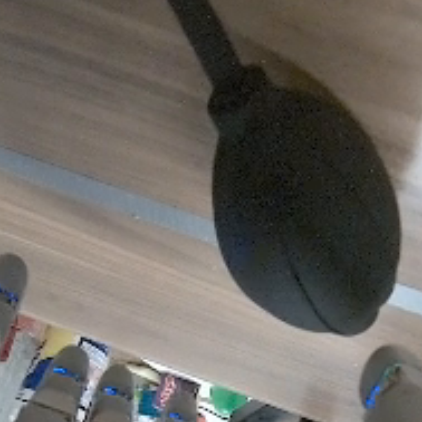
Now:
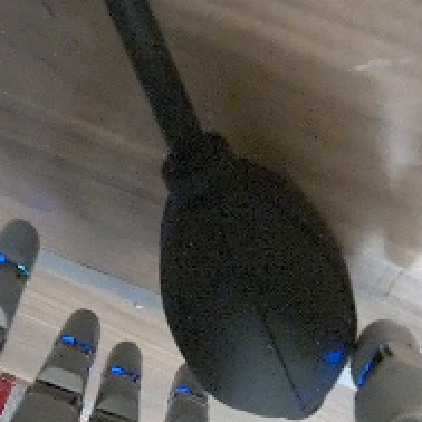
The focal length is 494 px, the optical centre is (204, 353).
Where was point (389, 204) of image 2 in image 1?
[389, 65]
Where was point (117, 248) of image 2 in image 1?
[115, 151]
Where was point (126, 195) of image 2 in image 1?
[119, 84]
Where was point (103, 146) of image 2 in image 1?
[91, 25]
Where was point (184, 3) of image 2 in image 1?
out of view
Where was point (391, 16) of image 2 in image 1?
out of view
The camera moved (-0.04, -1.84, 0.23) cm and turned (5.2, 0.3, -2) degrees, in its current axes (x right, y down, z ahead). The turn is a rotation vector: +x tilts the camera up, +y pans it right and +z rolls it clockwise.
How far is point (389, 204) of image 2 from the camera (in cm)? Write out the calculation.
Same point in image 1: (389, 65)
Lens distortion: small, but non-square pixels can throw off triangulation
Depth ≈ 13.0 cm
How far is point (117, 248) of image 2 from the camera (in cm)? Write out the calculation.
Same point in image 1: (115, 151)
Lens distortion: small, but non-square pixels can throw off triangulation
Depth ≈ 20.1 cm
